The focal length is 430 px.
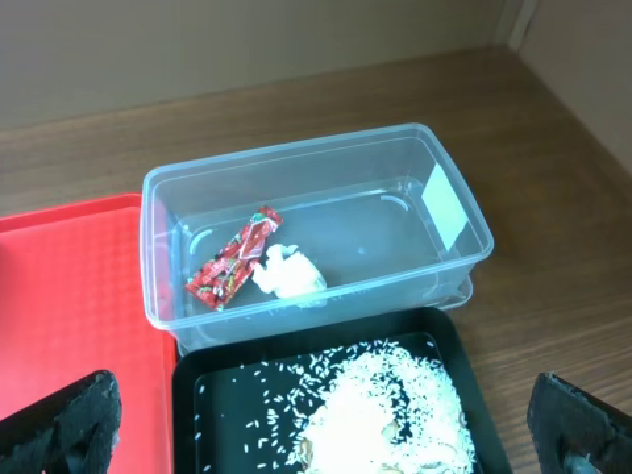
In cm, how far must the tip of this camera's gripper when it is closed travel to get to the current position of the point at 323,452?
32.5

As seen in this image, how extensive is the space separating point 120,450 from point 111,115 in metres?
0.478

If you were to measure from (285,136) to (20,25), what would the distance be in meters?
0.352

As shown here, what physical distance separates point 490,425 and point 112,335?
37.6 centimetres

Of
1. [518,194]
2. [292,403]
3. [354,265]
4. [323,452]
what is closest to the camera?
[323,452]

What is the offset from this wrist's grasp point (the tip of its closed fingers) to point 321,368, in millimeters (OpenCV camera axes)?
(5, 95, 330)

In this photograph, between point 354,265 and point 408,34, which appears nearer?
point 354,265

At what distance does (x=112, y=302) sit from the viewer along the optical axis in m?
0.468

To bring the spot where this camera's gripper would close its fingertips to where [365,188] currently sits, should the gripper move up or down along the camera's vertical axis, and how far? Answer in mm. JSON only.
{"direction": "up", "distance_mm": 95}

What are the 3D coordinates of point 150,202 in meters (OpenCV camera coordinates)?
(-0.161, -0.034, 0.420)

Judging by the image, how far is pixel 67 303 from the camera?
1.536 ft

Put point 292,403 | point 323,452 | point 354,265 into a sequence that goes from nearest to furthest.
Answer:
1. point 323,452
2. point 292,403
3. point 354,265

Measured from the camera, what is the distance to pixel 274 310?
36.9 centimetres

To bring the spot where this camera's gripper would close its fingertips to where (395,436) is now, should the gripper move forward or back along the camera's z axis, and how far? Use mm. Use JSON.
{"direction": "forward", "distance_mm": 291}

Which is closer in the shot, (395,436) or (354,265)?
(395,436)

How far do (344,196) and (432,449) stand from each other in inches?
11.61

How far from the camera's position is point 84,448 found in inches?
3.28

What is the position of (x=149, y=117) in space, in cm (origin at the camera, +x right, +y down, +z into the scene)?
(-24.9, -17.9, 64.3)

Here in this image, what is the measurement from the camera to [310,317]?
16.06 inches

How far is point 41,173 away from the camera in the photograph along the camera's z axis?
582mm

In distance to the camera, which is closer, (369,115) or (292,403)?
(292,403)

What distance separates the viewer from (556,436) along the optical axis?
0.273ft

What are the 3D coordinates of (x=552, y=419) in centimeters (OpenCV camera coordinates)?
(4.8, 3.7, 8.5)

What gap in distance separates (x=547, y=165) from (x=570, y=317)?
0.232 metres

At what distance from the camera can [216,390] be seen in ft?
1.355

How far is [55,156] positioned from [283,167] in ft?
1.160

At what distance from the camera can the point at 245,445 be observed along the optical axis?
38.5 cm
